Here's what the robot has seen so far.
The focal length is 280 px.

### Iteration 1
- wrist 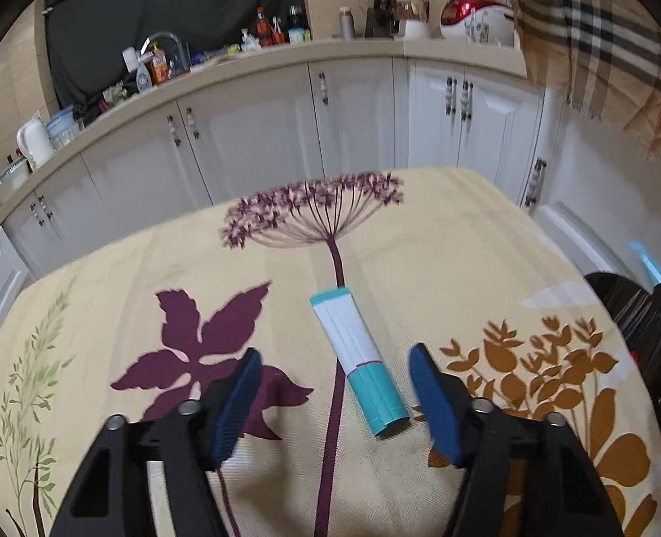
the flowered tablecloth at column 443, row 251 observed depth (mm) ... 178
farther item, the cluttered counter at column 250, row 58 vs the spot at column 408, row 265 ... cluttered counter at column 250, row 58
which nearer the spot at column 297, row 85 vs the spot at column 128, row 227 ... spot at column 297, row 85

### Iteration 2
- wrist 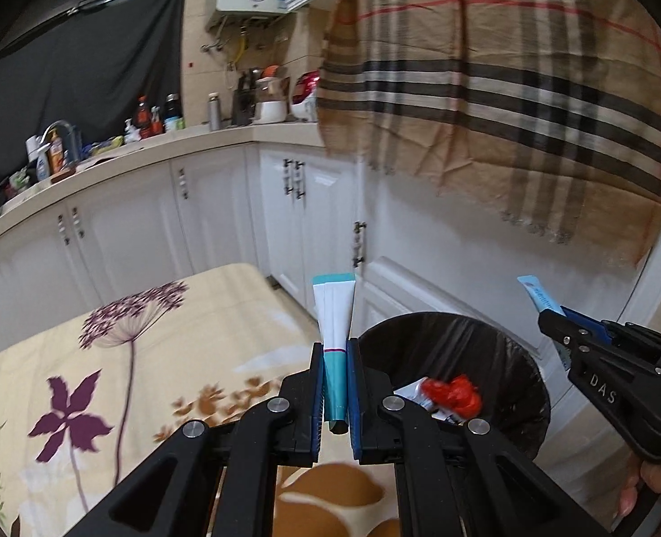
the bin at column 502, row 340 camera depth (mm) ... 340
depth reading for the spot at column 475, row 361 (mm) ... 360
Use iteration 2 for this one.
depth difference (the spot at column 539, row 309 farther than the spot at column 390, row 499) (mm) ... 37

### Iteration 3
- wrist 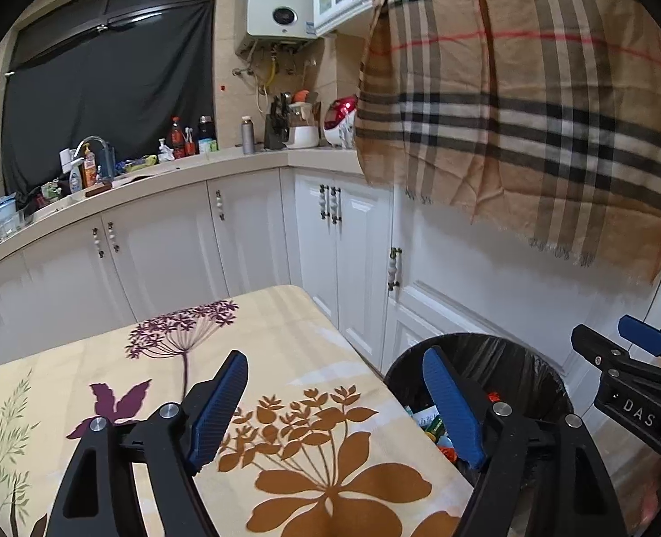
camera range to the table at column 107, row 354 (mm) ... 267

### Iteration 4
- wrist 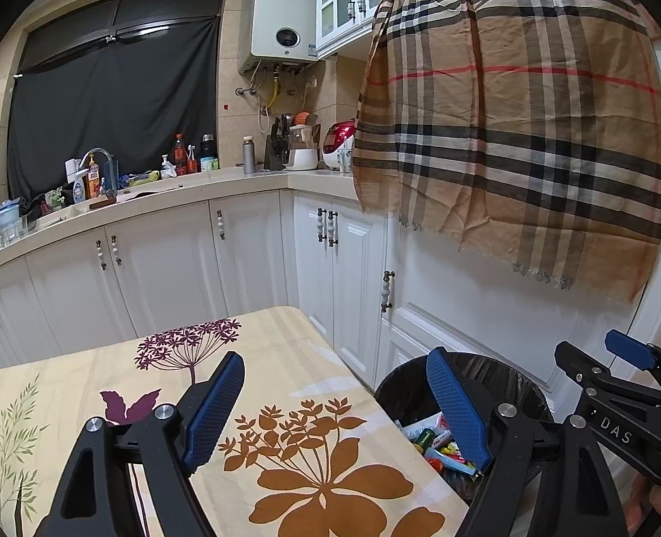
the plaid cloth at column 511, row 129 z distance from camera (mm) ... 302
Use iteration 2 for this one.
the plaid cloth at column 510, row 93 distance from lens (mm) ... 235
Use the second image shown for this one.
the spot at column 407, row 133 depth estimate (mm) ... 389
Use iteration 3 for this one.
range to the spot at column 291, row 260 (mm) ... 1249
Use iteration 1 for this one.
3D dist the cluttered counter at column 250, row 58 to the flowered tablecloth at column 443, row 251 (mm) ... 844
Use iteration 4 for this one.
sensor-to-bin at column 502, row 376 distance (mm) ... 371
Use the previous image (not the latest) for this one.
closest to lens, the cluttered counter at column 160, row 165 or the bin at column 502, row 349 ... bin
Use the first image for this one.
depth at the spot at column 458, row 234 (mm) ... 188
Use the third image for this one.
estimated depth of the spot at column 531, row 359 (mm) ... 325
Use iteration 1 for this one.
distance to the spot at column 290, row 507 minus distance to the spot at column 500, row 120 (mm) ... -411
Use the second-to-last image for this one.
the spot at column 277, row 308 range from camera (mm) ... 356
